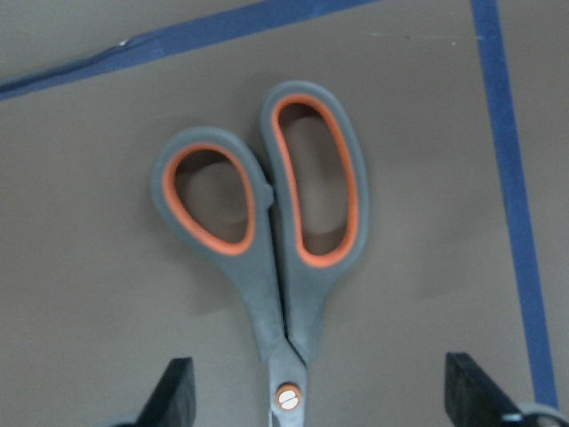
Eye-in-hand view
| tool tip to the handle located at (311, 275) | 3.5cm |
